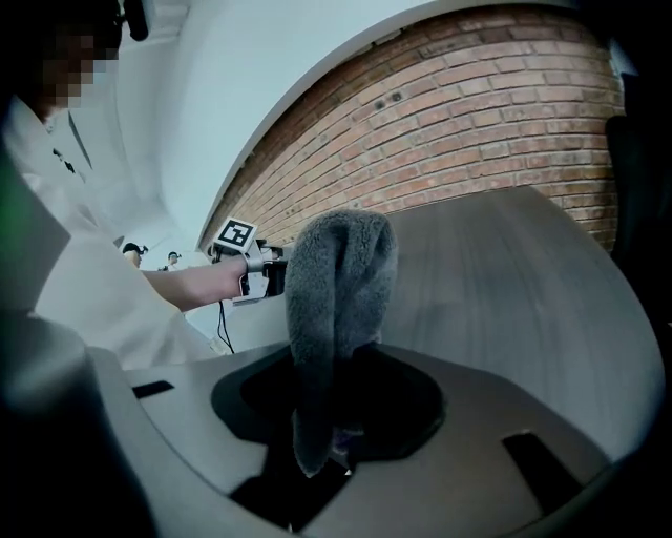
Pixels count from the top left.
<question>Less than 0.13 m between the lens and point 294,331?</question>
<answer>yes</answer>
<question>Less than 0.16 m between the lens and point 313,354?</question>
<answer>yes</answer>
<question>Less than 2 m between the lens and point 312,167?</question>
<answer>yes</answer>
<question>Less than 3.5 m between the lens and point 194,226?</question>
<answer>yes</answer>
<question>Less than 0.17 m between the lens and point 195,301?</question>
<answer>no</answer>
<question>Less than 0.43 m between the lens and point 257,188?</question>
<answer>no</answer>
